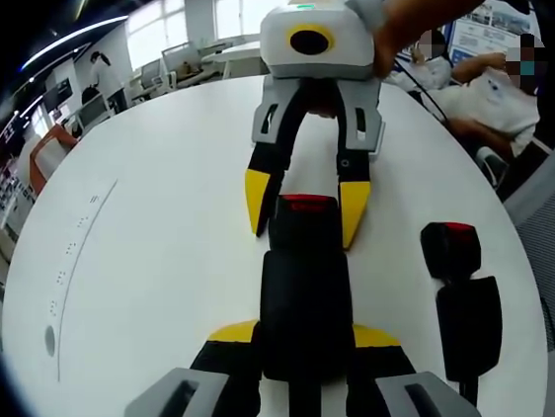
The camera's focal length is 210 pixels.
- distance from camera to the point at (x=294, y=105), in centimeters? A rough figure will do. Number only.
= 16
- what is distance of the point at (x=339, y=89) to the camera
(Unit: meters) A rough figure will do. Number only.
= 0.14
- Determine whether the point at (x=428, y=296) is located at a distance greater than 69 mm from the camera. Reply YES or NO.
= YES
